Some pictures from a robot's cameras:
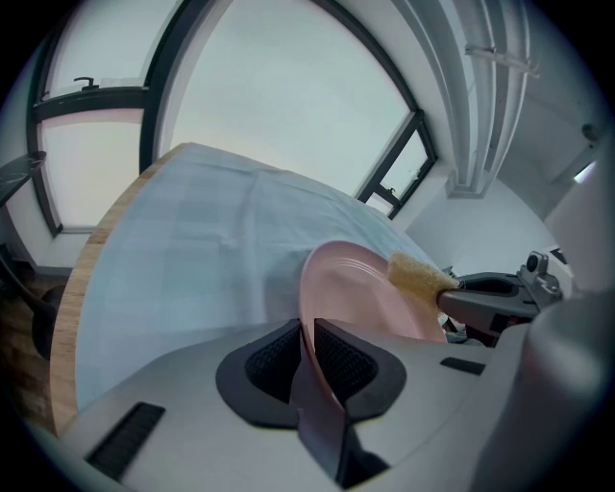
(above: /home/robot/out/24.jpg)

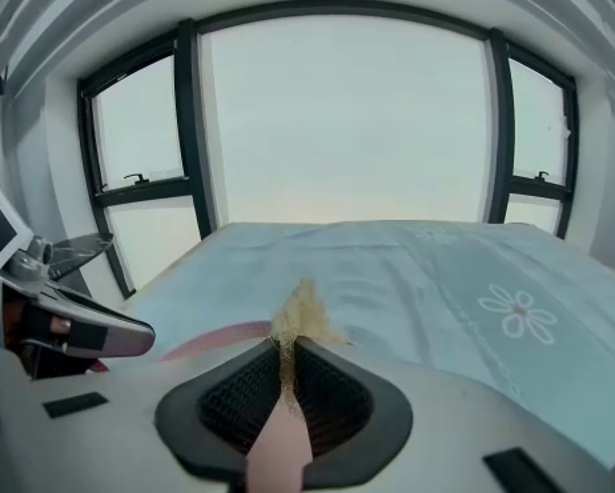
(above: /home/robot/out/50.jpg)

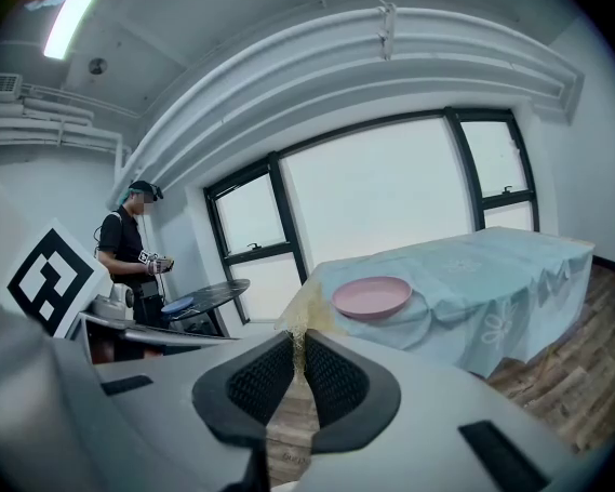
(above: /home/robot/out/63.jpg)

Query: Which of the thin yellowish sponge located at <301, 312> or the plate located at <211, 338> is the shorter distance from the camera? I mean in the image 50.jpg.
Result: The thin yellowish sponge
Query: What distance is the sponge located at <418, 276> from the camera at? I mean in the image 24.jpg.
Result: Approx. 14.1 cm
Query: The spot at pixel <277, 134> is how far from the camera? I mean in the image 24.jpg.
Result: Approx. 71.7 cm
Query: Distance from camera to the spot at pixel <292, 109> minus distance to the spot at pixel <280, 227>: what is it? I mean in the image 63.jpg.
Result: Approx. -55.6 cm
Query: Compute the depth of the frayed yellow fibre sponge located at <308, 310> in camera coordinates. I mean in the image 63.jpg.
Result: Approx. 11.5 cm
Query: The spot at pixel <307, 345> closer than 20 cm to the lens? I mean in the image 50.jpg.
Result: Yes
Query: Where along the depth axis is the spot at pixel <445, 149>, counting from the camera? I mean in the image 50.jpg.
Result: Approx. 86.9 cm
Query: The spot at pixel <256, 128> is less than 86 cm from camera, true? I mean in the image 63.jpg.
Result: No
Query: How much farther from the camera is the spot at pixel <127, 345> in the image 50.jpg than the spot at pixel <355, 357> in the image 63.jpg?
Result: 4.7 cm
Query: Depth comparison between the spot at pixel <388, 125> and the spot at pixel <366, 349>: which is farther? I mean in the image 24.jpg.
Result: The spot at pixel <388, 125>
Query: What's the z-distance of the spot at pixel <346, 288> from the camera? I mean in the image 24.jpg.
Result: Approx. 17.8 cm
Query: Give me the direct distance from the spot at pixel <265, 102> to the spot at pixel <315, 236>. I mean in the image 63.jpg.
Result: Approx. 117.5 cm
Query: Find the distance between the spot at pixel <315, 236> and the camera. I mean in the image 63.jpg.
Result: Approx. 150.3 cm
